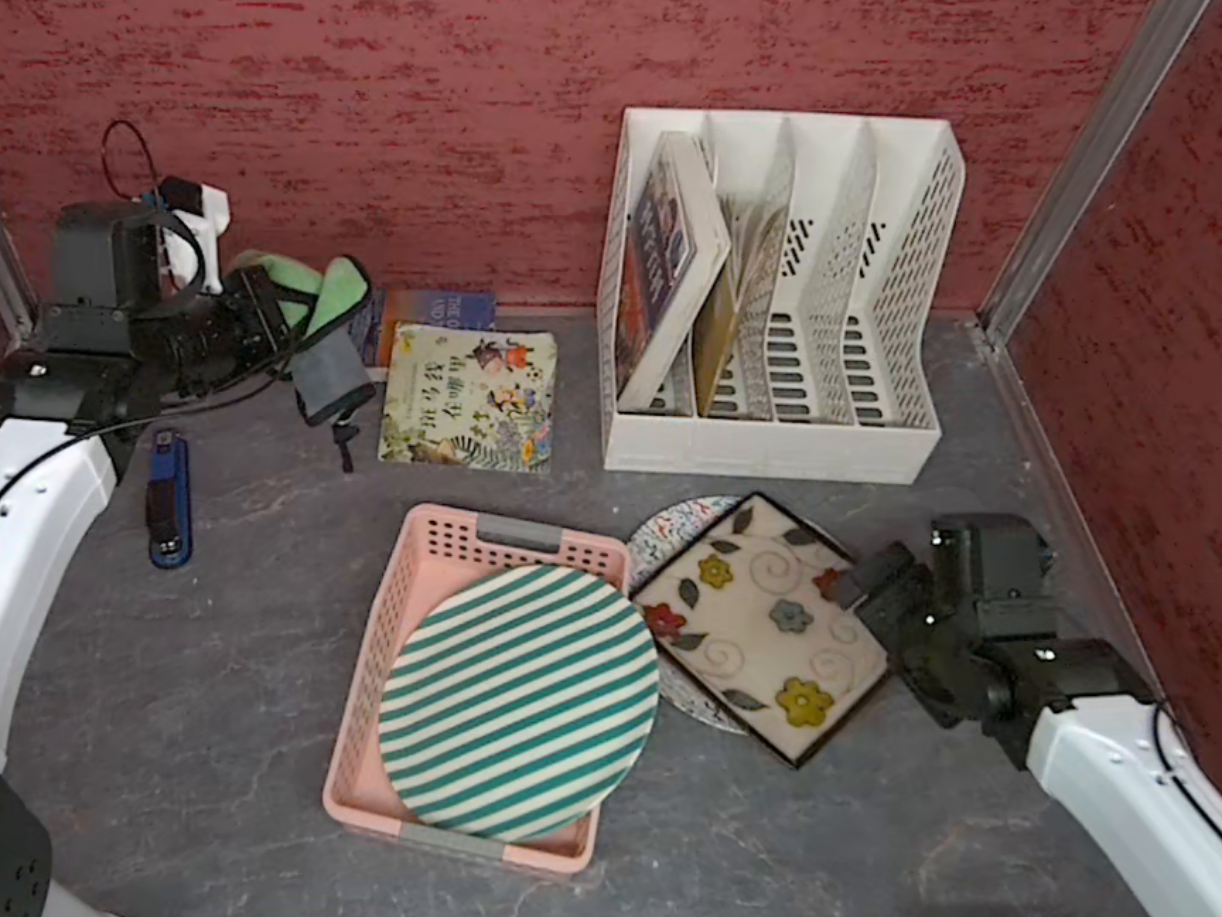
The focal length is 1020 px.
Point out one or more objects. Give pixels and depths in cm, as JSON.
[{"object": "white spined book", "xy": [679, 246], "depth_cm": 95.5}, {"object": "yellow cover comic book", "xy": [738, 302], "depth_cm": 92.0}, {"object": "floral cover book", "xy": [458, 396], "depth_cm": 112.9}, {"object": "white file organiser", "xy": [775, 295], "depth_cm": 105.3}]
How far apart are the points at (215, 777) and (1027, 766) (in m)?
0.622
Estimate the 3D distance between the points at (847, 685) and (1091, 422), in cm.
45.0
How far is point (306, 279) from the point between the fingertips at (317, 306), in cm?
2.2
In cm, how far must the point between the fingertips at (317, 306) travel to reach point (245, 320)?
10.2
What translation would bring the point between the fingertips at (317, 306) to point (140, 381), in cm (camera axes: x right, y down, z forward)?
-7.3, 6.3, -20.1
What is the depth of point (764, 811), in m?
0.870
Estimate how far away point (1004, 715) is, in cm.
60.1
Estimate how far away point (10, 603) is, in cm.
47.9
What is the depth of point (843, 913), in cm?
81.5
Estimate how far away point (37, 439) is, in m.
0.535
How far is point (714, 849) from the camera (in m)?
0.847
